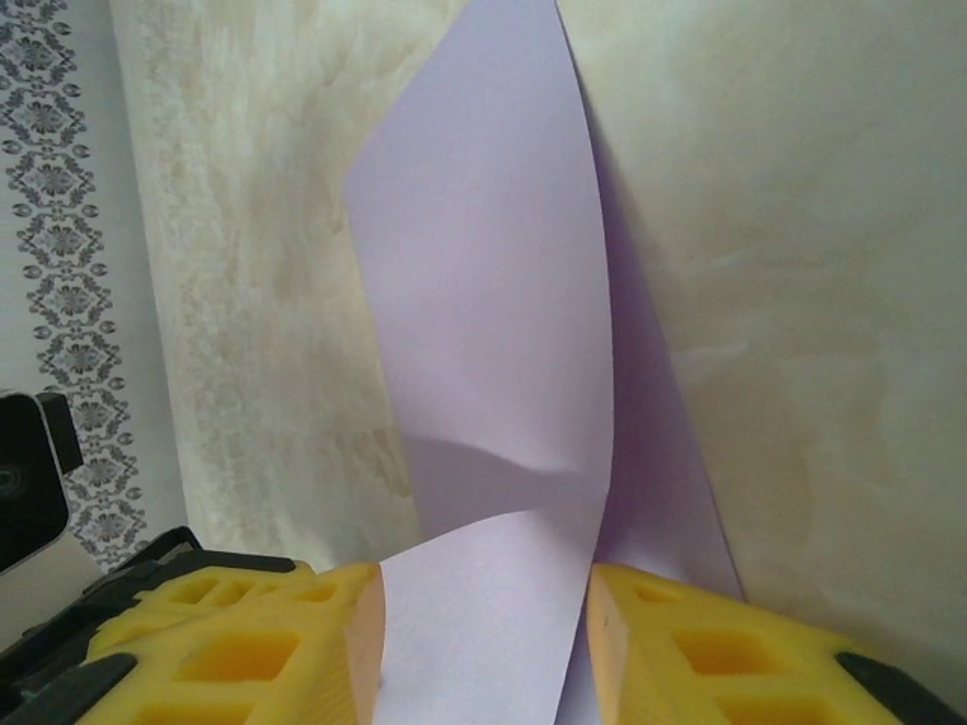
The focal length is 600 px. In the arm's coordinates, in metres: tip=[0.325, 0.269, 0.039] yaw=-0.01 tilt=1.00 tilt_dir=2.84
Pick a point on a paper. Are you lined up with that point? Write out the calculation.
Paper: pixel (475, 197)
Going straight down, the gripper lands at: (613, 543)
Error right in the image ≈ -0.043 m
Error up in the image ≈ 0.064 m
Image right, in the arm's axes = (cos(yaw), sin(yaw)) = (cos(-0.01), sin(-0.01)) = (1.000, -0.010)
Image up, in the arm's axes = (-sin(yaw), cos(yaw)) = (0.010, 1.000)
Move = error right * image right + error up * image up = -0.043 * (1.000, -0.010) + 0.064 * (0.010, 1.000) = (-0.042, 0.064) m
Goal = tip + move = (0.325, 0.269) + (-0.042, 0.064) = (0.283, 0.333) m
Length of the move = sqrt((-0.042)^2 + 0.064^2) = 0.077 m
Lined up (within 0.02 m)? 0.077 >= 0.02, so no
